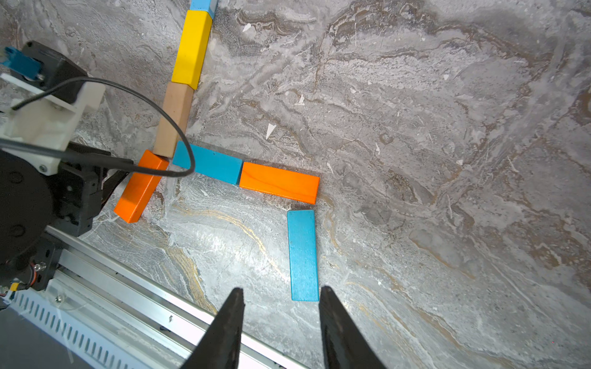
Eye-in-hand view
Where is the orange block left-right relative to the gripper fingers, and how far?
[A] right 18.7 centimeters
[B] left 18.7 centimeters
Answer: [B]
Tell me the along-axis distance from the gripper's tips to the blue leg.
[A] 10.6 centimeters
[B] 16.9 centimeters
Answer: [A]
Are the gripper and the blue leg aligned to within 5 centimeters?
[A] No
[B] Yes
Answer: [A]
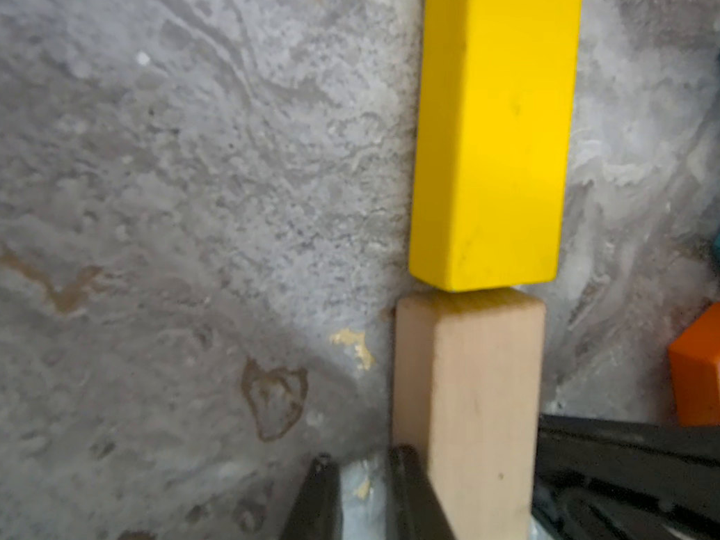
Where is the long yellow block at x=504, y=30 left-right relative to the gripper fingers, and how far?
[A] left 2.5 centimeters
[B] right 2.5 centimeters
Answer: [B]
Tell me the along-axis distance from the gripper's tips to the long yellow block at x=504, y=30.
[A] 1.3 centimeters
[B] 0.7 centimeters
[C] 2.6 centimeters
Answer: [C]
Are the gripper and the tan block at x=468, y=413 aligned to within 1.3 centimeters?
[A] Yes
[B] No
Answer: [B]
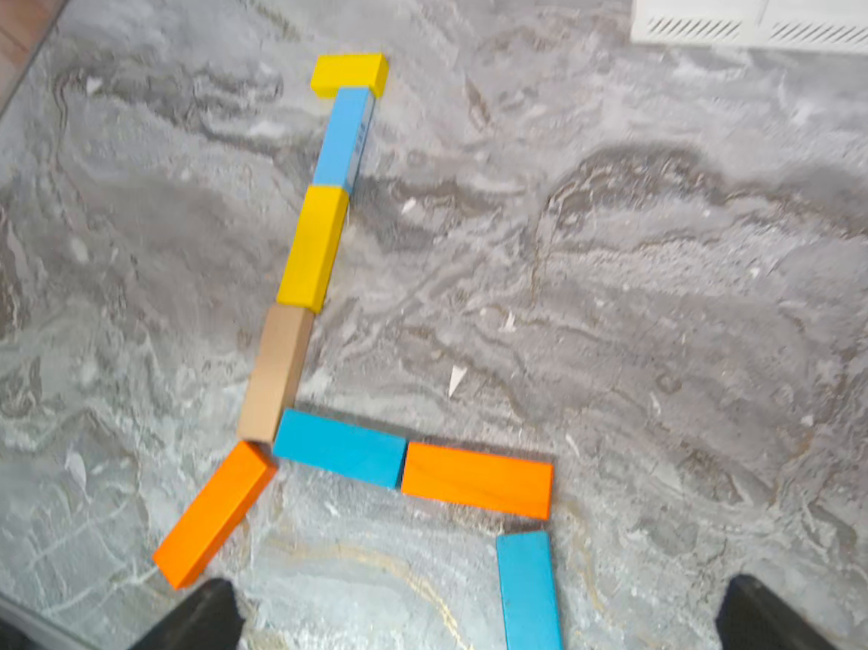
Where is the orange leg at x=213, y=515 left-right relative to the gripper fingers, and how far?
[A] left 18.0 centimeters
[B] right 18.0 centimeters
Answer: [A]
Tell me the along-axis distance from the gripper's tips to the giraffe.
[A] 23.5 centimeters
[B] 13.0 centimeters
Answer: [A]
